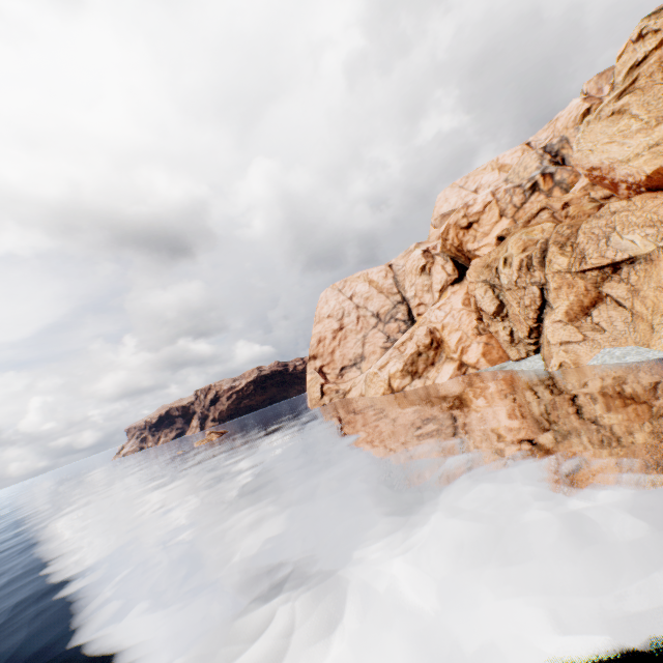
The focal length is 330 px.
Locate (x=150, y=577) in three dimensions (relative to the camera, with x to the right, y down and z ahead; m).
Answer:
(-10.23, 13.93, 18.77)

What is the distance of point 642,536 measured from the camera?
32.3ft

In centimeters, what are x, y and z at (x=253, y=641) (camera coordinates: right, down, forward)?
(-264, 1049, 1120)

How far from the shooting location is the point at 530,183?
166 ft

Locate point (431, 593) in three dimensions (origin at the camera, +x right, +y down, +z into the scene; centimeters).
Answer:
(317, 830, 1052)

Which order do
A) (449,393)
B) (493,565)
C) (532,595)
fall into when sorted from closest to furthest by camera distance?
1. (532,595)
2. (493,565)
3. (449,393)

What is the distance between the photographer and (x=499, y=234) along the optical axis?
4797cm

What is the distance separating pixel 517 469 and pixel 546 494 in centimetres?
270

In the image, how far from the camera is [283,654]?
33.7 feet

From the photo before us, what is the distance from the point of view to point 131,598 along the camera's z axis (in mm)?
17203

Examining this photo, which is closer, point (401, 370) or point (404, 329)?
point (401, 370)

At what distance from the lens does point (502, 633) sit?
8422mm

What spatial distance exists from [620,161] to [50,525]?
8171cm

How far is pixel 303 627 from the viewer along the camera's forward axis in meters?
11.1

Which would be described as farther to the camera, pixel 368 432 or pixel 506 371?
pixel 506 371

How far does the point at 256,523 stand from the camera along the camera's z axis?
2094 cm

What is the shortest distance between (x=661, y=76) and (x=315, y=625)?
1976 inches

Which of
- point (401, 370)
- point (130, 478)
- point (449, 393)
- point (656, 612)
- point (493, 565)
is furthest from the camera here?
point (130, 478)

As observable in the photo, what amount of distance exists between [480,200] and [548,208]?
560 inches

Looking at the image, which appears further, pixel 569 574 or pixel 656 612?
pixel 569 574

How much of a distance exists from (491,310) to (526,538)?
31.5 meters

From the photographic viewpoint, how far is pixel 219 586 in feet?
49.9

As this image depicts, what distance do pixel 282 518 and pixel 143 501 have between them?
1097 inches
